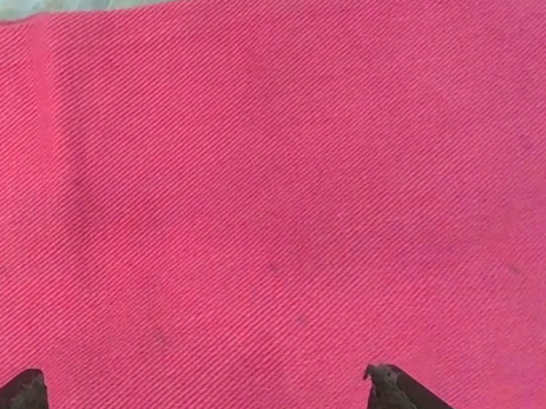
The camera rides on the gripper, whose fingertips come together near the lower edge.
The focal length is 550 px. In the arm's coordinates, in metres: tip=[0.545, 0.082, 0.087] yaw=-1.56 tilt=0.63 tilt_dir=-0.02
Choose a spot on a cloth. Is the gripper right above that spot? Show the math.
Cloth: pixel (198, 207)
Where the gripper would land: (202, 353)
Error right in the image ≈ -0.001 m
Error up in the image ≈ 0.046 m
Image right, in the arm's axes = (cos(yaw), sin(yaw)) = (cos(-1.56), sin(-1.56)) = (0.011, -1.000)
Image up, in the arm's axes = (-sin(yaw), cos(yaw)) = (1.000, 0.011)
Move = error right × image right + error up × image up = -0.001 × (0.011, -1.000) + 0.046 × (1.000, 0.011) = (0.046, 0.002) m
Target = tip + move = (0.545, 0.082) + (0.046, 0.002) = (0.591, 0.084) m
Length of the move = √(0.046² + 0.002²) = 0.046 m
Lined up (within 0.02 m)? 0.046 ≥ 0.02, so no
